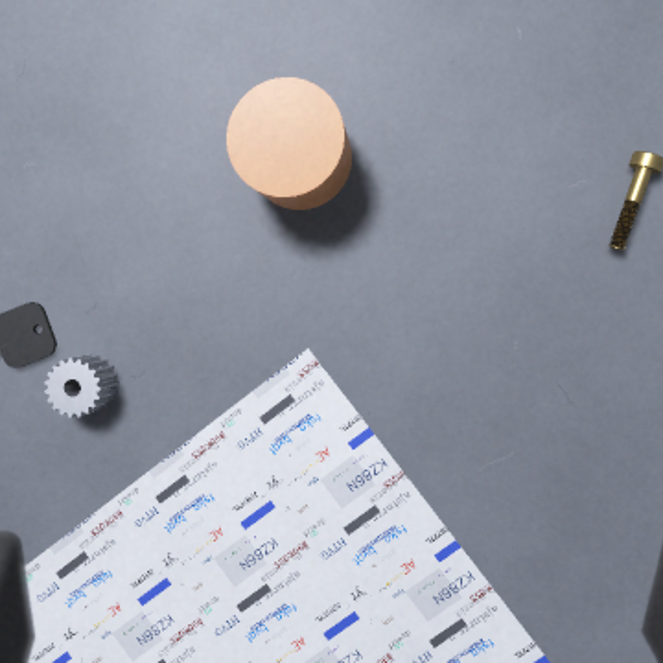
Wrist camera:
In the gripper's frame, the surface at (150,595) sits relative to its pointing line, up or down, at 19.1 cm down.
To be level with the key near (15,337), the gripper must still advance 25.7 cm.
Seen from the wrist camera, the bolt near (634,194) is offset from the fingertips by 13.2 cm to the right.
